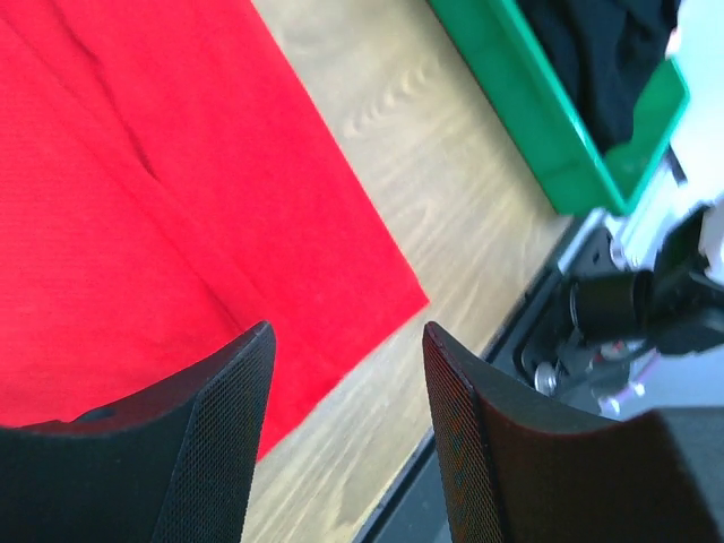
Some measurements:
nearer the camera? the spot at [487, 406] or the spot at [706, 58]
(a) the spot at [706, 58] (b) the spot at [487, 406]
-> b
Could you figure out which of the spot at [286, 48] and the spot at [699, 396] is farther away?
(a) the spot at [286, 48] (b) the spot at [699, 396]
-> b
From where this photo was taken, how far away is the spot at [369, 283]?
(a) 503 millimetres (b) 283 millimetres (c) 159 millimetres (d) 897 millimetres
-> b
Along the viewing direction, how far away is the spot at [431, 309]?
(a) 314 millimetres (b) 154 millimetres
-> a
